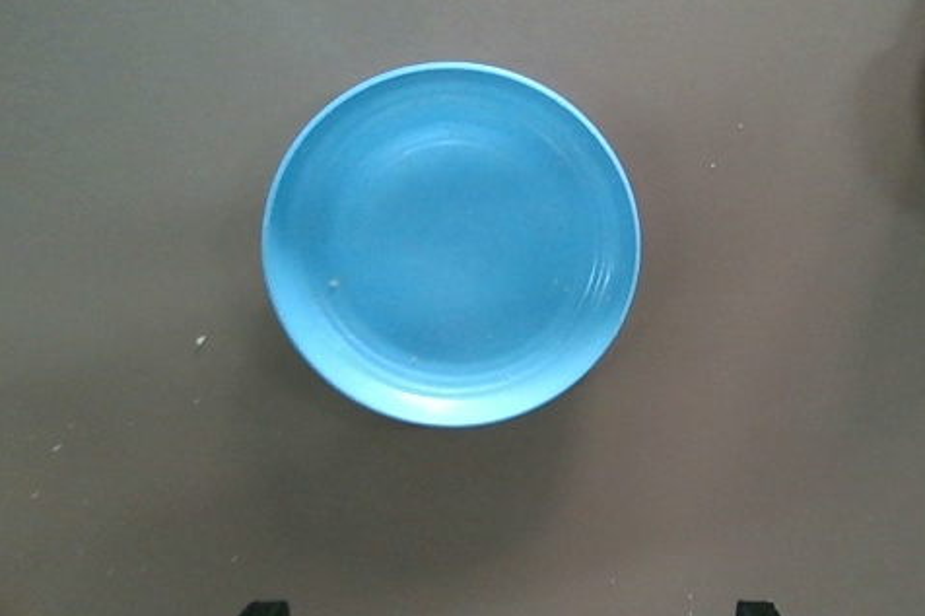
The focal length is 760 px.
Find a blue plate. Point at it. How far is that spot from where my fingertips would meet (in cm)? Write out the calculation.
Where the fingertips would meet: at (517, 615), depth: about 16.4 cm
Blue plate: at (451, 224), depth: about 41.3 cm
Ahead = object depth - fingertip depth = 41.3 - 16.4 = 24.9 cm
Right of the fingertips: about -5.1 cm
Down from the fingertips: about -12.0 cm
Distance = sqrt(ahead^2 + right^2 + down^2) = sqrt(24.9^2 + (-5.1)^2 + (-12.0)^2) = 28.1 cm
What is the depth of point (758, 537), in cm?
53.0
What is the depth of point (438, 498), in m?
0.474
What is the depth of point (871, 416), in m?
0.513
